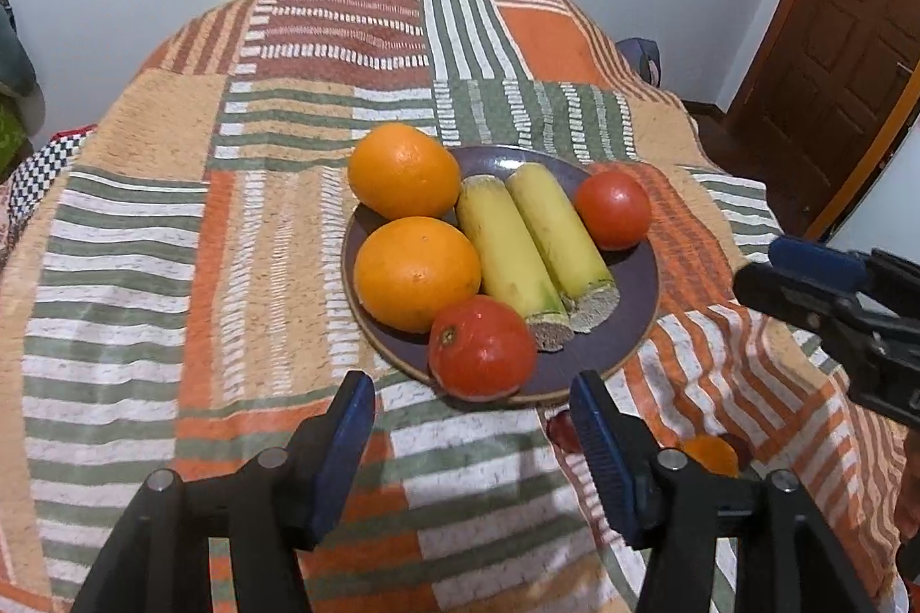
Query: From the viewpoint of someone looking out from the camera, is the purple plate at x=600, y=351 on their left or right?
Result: right
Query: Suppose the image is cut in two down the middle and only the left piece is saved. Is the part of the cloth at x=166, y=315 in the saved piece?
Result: yes
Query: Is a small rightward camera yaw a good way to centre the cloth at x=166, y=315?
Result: no
